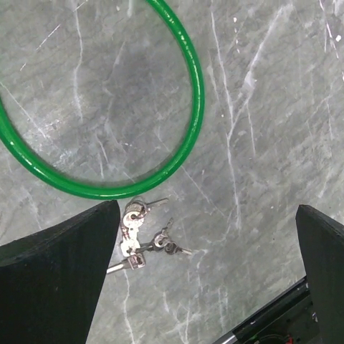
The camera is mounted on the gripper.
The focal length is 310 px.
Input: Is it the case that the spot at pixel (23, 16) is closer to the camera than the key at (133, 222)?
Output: Yes
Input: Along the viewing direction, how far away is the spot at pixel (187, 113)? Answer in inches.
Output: 12.4 in
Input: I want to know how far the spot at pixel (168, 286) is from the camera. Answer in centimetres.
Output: 35.3 cm
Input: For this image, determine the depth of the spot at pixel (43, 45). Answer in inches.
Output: 11.0 in
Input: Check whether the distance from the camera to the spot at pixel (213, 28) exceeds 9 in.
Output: Yes
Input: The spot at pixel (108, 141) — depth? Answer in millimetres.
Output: 306 mm
